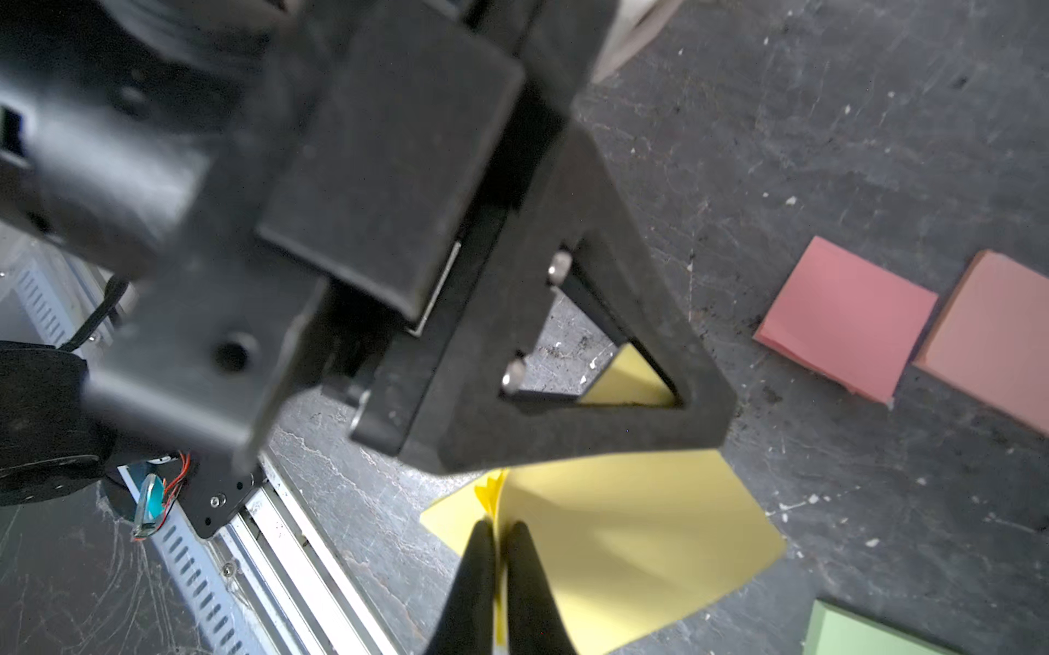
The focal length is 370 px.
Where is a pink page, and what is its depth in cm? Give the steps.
Location: (847, 317)
Opposite edges: (820, 372), (873, 264)
Size in pixels = sqrt((873 - 820)^2 + (372 - 264)^2) = 120 px
True size ≈ 7.7 cm
Depth = focal length * true size / size in pixels = 370 * 7.7 / 120 = 23.7 cm
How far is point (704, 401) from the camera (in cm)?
9.4
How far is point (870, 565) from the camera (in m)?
0.225
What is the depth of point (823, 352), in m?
0.236
